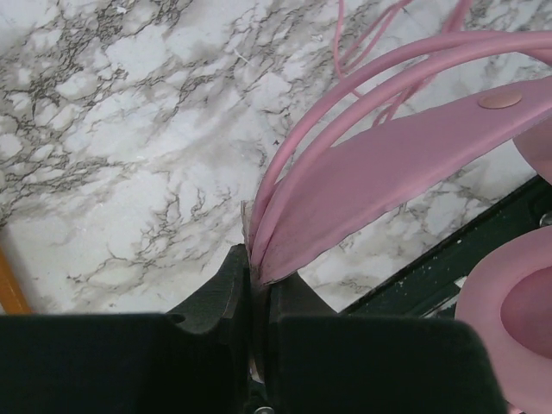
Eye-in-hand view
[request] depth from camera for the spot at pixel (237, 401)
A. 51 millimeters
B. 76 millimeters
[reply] B. 76 millimeters
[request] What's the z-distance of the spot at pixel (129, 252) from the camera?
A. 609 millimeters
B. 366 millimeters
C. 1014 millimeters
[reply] B. 366 millimeters
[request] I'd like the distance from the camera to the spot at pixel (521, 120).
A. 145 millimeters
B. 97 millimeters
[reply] B. 97 millimeters
